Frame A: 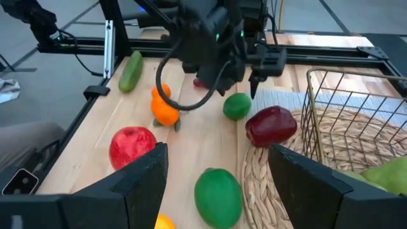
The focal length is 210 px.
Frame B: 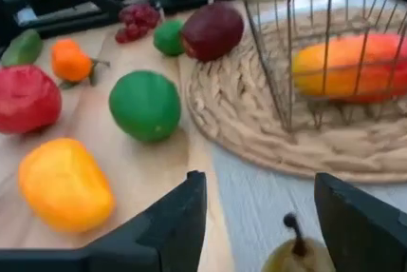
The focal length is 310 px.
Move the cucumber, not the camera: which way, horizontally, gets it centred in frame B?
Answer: right
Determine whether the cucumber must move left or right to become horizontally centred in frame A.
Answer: right
